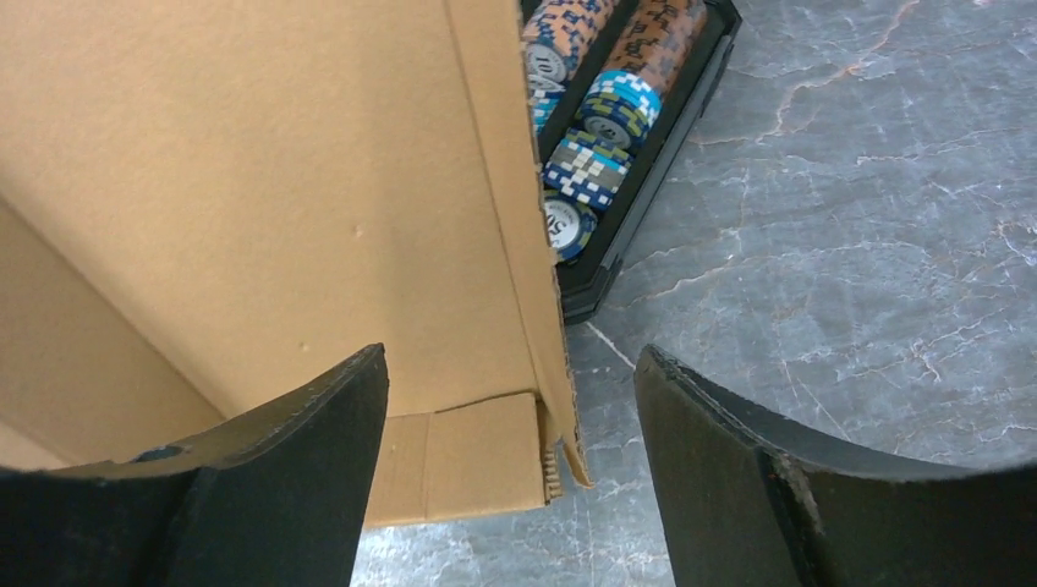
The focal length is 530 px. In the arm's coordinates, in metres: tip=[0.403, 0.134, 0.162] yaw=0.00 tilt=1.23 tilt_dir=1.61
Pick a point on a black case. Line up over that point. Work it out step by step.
Black case: at (585, 275)
Going straight down, the gripper lands at: (541, 411)
Offset right in the image ≈ 0.025 m
Offset up in the image ≈ 0.061 m
Image right, in the arm's axes = (cos(yaw), sin(yaw)) = (cos(0.00), sin(0.00)) = (1.000, 0.000)
Image up, in the arm's axes = (-sin(yaw), cos(yaw)) = (0.000, 1.000)
Move = offset right × image right + offset up × image up = 0.025 × (1.000, 0.000) + 0.061 × (0.000, 1.000) = (0.025, 0.061) m
Target = tip + move = (0.403, 0.134) + (0.025, 0.061) = (0.428, 0.195) m
Length of the move = √(0.025² + 0.061²) = 0.066 m
Lined up to begin with (within 0.02 m)? 0.066 ≥ 0.02, so no
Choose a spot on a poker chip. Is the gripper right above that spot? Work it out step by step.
Poker chip: at (570, 217)
Going straight down, the gripper lands at: (541, 411)
Offset right in the image ≈ 0.019 m
Offset up in the image ≈ 0.094 m
Image right, in the arm's axes = (cos(yaw), sin(yaw)) = (cos(0.00), sin(0.00)) = (1.000, 0.000)
Image up, in the arm's axes = (-sin(yaw), cos(yaw)) = (0.000, 1.000)
Move = offset right × image right + offset up × image up = 0.019 × (1.000, 0.000) + 0.094 × (0.000, 1.000) = (0.019, 0.094) m
Target = tip + move = (0.403, 0.134) + (0.019, 0.094) = (0.422, 0.228) m
Length of the move = √(0.019² + 0.094²) = 0.096 m
Lined up (within 0.02 m)? 0.096 ≥ 0.02, so no
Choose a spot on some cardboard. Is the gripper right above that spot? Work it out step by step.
Cardboard: at (272, 213)
Going straight down, the gripper lands at: (541, 411)
Offset right in the image ≈ -0.094 m
Offset up in the image ≈ 0.064 m
Image right, in the arm's axes = (cos(yaw), sin(yaw)) = (cos(0.00), sin(0.00)) = (1.000, 0.000)
Image up, in the arm's axes = (-sin(yaw), cos(yaw)) = (0.000, 1.000)
Move = offset right × image right + offset up × image up = -0.094 × (1.000, 0.000) + 0.064 × (0.000, 1.000) = (-0.094, 0.064) m
Target = tip + move = (0.403, 0.134) + (-0.094, 0.064) = (0.309, 0.198) m
Length of the move = √((-0.094)² + 0.064²) = 0.114 m
Lined up (within 0.02 m)? 0.114 ≥ 0.02, so no
